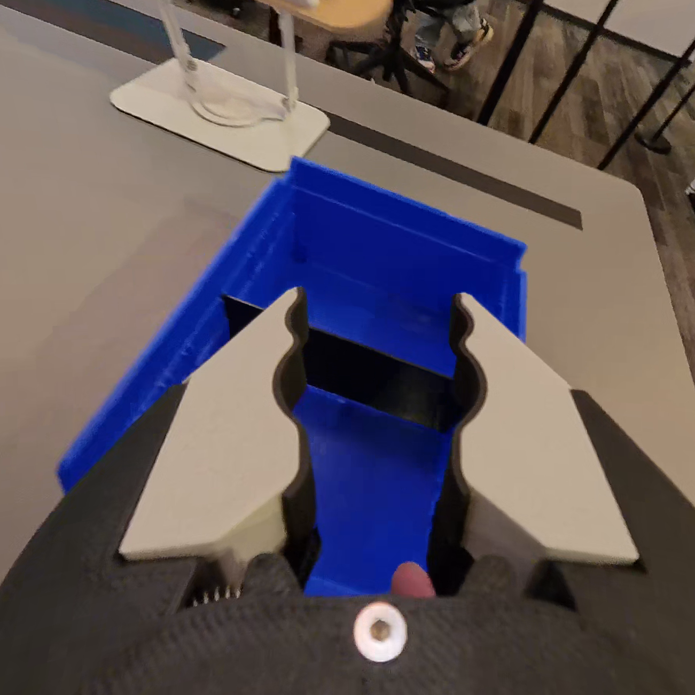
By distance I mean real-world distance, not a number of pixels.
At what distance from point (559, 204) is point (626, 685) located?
2.177 feet

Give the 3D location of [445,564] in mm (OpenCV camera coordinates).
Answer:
(64, 137, 272)

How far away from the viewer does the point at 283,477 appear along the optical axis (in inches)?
2.90

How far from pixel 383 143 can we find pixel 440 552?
52.0 centimetres

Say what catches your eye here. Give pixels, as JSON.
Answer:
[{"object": "blue bin", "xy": [221, 340]}]

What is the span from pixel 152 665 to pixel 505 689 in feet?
0.124

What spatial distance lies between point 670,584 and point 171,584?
68mm

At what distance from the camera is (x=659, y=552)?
6.0 centimetres

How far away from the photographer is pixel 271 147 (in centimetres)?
52.6

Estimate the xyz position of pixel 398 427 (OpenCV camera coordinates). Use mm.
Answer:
(44, 65, 348)

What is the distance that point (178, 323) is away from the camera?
0.253 meters

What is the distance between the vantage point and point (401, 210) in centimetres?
36.3

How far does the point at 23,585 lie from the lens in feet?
0.203

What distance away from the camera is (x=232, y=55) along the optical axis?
63.9 centimetres

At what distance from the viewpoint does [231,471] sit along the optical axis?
7.5cm
